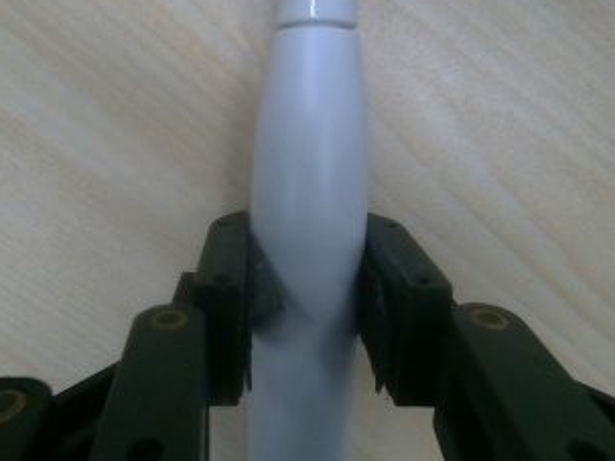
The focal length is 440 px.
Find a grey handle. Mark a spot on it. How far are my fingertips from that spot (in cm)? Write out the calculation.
Where the fingertips would meet: pixel (295, 242), depth ~ 11.2 cm
Grey handle: pixel (307, 177), depth ~ 8.0 cm
Ahead = object depth - fingertip depth = 8.0 - 11.2 = -3.2 cm
Right of the fingertips ~ 0.0 cm
Down from the fingertips ~ -1.4 cm
Distance = sqrt(ahead**2 + right**2 + down**2) = sqrt((-3.2)**2 + 0.0**2 + (-1.4)**2) = 3.5 cm
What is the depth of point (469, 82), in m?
0.104
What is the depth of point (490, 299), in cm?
11.8
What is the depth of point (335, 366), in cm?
8.8
